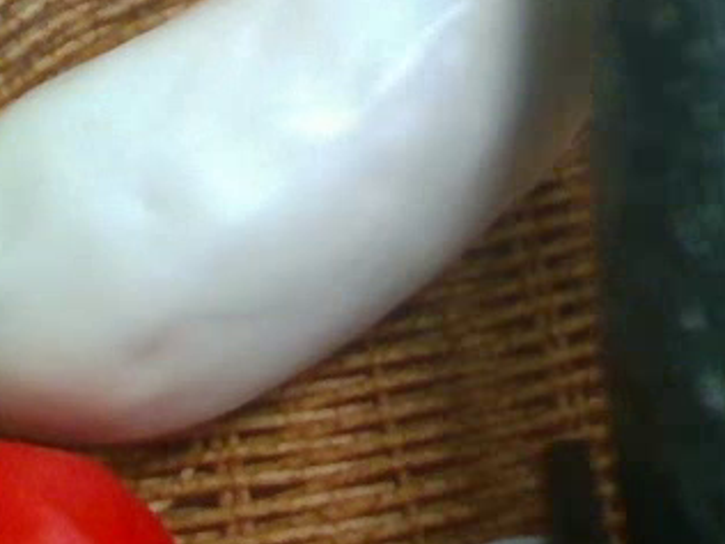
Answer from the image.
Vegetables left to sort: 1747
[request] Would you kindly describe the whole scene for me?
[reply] This is a blurry close-up of a large, smooth, pale white object, which looks like a vegetable, lying on brown woven wicker. A shiny bright red object shows in the lower left corner, and a dark green, speckled object runs along the right side.
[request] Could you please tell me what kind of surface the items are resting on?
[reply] A brown woven wicker surface.
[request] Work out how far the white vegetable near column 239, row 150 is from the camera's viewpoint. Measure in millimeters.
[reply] 201
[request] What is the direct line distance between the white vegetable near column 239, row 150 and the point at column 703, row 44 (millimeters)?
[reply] 77
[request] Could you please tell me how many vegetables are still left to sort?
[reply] There are 1747 vegetables left to sort.
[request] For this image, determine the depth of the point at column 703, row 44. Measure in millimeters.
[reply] 146
